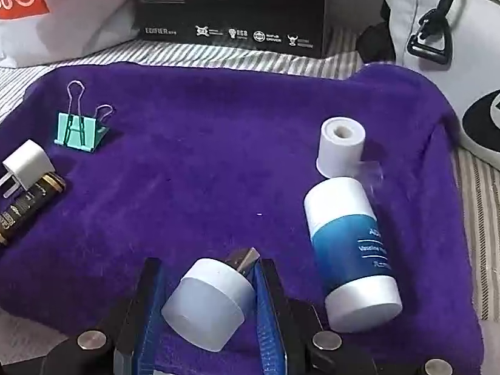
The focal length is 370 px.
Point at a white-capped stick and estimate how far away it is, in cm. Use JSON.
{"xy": [212, 302], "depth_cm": 10.4}
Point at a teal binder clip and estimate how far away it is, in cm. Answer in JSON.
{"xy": [80, 129], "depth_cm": 28.1}
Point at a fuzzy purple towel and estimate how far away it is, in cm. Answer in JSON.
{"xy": [202, 175], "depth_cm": 25.3}
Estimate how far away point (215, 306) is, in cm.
10.3
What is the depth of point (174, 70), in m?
0.294
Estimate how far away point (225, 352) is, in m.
0.167
